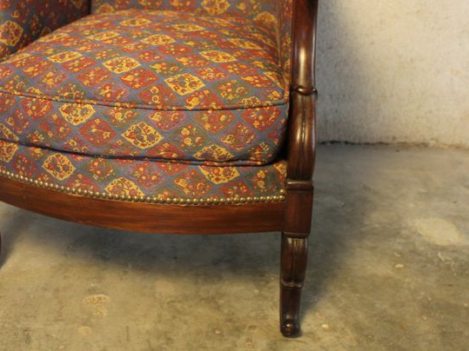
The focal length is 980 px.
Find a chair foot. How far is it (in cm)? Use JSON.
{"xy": [291, 282], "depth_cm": 169.1}
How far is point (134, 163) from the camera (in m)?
1.641
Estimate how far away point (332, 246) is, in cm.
202.6
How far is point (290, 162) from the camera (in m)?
1.603
